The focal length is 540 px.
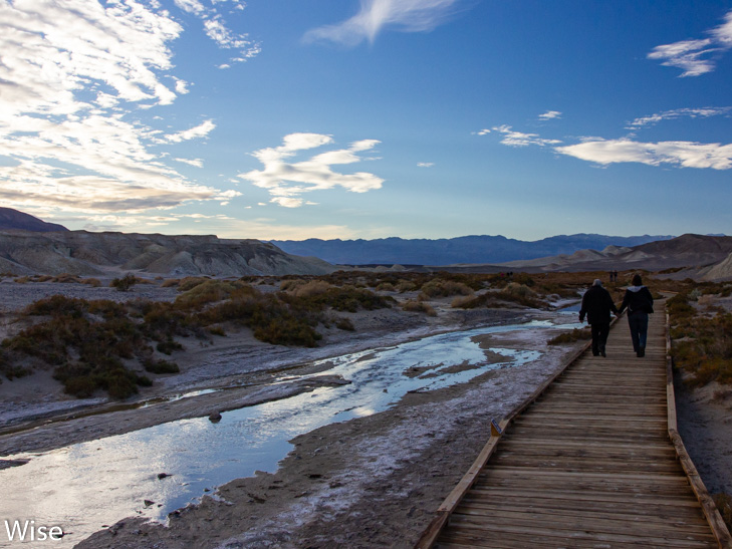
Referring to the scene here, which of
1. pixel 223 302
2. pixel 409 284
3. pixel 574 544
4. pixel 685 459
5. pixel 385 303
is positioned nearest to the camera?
pixel 574 544

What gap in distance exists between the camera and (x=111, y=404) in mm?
11052

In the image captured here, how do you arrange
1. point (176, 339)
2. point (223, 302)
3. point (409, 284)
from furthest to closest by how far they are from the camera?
point (409, 284) → point (223, 302) → point (176, 339)

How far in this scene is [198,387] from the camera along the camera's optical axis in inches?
495

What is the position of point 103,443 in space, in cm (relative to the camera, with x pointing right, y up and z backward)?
(-400, -258, -842)

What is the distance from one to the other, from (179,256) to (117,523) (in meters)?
75.8

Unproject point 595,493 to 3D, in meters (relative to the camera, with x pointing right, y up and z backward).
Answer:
(2.06, -1.96, -4.75)

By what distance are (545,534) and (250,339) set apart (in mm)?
14396

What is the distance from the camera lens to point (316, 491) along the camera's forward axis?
20.3 ft

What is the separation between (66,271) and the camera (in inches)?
2606

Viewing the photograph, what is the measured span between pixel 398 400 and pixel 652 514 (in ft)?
21.4

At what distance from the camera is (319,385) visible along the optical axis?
12215mm

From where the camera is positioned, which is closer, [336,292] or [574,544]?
[574,544]

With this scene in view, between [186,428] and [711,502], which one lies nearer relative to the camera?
[711,502]

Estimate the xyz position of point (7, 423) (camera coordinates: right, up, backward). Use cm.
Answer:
(-625, -260, -968)

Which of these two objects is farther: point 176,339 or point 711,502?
point 176,339

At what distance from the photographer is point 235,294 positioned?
20.6 m

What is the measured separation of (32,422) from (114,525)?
5487 mm

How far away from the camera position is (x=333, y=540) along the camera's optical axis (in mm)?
5000

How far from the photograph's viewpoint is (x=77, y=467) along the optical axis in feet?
24.2

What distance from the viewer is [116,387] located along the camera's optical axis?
1161cm

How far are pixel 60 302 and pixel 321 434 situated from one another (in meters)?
10.2

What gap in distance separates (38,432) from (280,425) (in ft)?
12.8
